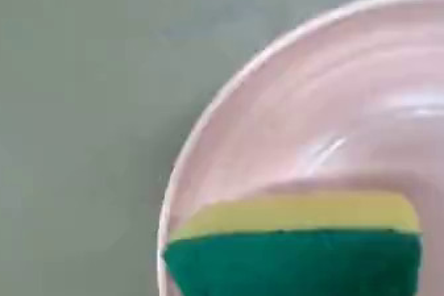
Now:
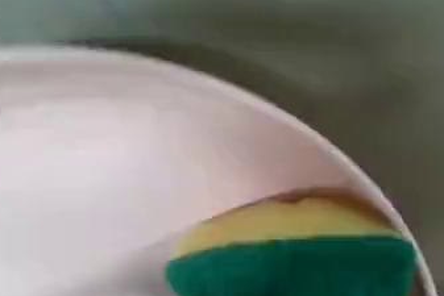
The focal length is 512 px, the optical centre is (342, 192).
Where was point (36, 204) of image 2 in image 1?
[368, 133]
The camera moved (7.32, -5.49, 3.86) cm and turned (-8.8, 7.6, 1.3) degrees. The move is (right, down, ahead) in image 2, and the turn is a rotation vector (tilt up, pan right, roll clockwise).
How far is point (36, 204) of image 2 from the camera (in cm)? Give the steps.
Match in image 1: (368, 133)
Lens distortion: small
Without the rotation = (368, 133) rotated by (8.8, -7.6, -1.3) degrees = (297, 51)
Parallax in x = 297 - 36 = 261 px
Pixels from centre = 297 - 342 = -45 px
Depth = (focal length * move right - pixels from centre * move ahead) / parallax = (512 * 7.32 - (-45) * 3.86) / 261 = (3747.84 - (-173.7)) / 261 = 3921.54 / 261 = 15.0 cm
